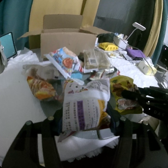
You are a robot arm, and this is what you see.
Q1. Distance of the orange bag at x=41, y=88 relative to the spot at pixel x=104, y=118? [millimetres]
A1. The estimated distance from the orange bag at x=41, y=88 to the spot at pixel x=104, y=118 is 136 mm.

Q2. distance camera the spot at pixel x=127, y=112
[millimetres]
A2. From the lens, the spot at pixel x=127, y=112 is about 154 mm away.

Q3. Distance, the spot at pixel x=28, y=94 to the spot at pixel x=59, y=30? [millimetres]
A3. Straight-line distance, the spot at pixel x=28, y=94 to the spot at pixel x=59, y=30: 469 mm.

Q4. In three-dimensional space, how far apart are the spot at pixel x=127, y=112 and the spot at pixel x=117, y=115? [millimetres]
A4. The vector from the spot at pixel x=127, y=112 to the spot at pixel x=117, y=115 has a length of 99 mm.

Q5. Work out how far the spot at pixel x=38, y=101 is from the spot at pixel x=59, y=89. [millimetres]
A5. A string stretched from the spot at pixel x=38, y=101 to the spot at pixel x=59, y=89 would measure 74 mm.

Q6. please estimate depth for the orange bag at x=41, y=88
[millimetres]
A6. Along the camera's viewing axis, the orange bag at x=41, y=88 is 152 mm out.

Q7. How far does the camera sit from the spot at pixel x=117, y=115? [millimetres]
A7. The spot at pixel x=117, y=115 has a depth from the camera of 81 mm.

